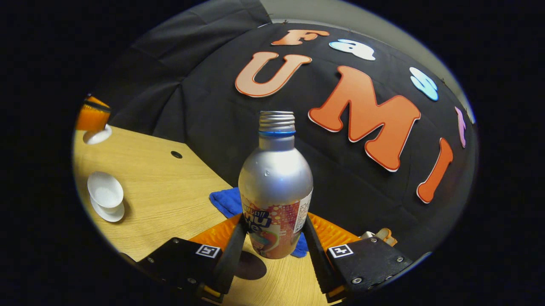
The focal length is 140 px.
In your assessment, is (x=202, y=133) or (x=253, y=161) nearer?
(x=253, y=161)

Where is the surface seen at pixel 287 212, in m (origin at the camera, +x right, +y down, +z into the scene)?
(0.010, 0.047, 0.093)

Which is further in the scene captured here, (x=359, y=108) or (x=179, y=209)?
(x=359, y=108)

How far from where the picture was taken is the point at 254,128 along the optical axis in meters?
0.484

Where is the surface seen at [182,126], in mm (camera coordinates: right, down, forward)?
(-523, -196, 646)

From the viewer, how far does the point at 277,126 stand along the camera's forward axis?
0.091m

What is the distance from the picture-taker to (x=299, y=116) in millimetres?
415

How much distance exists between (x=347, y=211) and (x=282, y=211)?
0.412 m

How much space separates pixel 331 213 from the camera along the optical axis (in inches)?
15.71

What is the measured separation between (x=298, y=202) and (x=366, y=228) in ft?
1.611

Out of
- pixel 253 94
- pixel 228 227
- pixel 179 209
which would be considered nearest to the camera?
pixel 228 227

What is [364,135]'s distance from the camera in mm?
336

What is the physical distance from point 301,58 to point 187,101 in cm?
63.4

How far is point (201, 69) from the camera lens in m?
0.553

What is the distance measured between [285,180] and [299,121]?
0.367 metres

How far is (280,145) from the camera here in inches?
3.72

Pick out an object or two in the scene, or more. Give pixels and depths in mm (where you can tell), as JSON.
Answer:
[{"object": "lid", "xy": [98, 137]}, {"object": "dark round coaster", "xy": [251, 265]}, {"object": "white teacup", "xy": [105, 190]}, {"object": "folded blue cloth", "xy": [228, 202], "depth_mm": 370}, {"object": "silver water bottle", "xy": [275, 187]}]

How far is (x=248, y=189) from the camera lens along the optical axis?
0.095 metres
